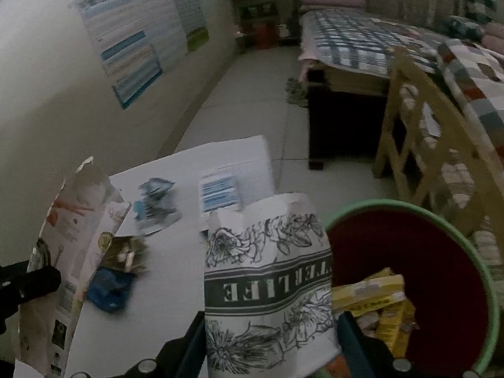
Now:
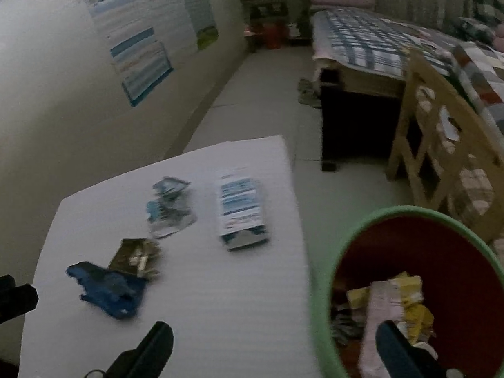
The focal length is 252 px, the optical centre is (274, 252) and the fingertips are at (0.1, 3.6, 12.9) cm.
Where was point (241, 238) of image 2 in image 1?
[220, 233]
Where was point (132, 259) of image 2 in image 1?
[120, 255]
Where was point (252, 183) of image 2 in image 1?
[232, 181]
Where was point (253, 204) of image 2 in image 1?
[232, 201]
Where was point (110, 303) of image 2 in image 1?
[100, 298]
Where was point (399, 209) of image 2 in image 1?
[374, 202]
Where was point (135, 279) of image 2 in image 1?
[123, 275]
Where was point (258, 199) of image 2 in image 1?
[237, 196]
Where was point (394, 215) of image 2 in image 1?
[369, 208]
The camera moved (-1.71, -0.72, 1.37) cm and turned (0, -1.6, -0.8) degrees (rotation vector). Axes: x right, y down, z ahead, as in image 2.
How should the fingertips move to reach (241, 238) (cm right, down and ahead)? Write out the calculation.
Match in image 1: (220, 233)
Lens distortion: too large to triangulate
Depth by eye ≈ 27.6 cm
Right of the camera = (x − centre x) × depth / focal length = (241 − 274) × 27.6 / 252 = -3.6 cm
Down from the camera = (y − centre y) × depth / focal length = (238 − 252) × 27.6 / 252 = -1.5 cm
Offset = (right, down, depth) − fingertips = (-3.6, -1.5, 27.6) − (0.1, 3.6, 12.9) = (-3.7, -5.1, 14.7) cm
Would closing now pinch that exact spot? no
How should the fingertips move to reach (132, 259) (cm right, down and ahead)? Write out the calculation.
Match in image 1: (120, 255)
Lens distortion: too large to triangulate
Depth by eye ≈ 28.6 cm
Right of the camera ≈ -18.2 cm
Down from the camera ≈ 0.8 cm
Offset = (right, down, depth) − fingertips = (-18.2, 0.8, 28.6) − (0.1, 3.6, 12.9) = (-18.3, -2.8, 15.7) cm
Would closing now pinch that exact spot? no
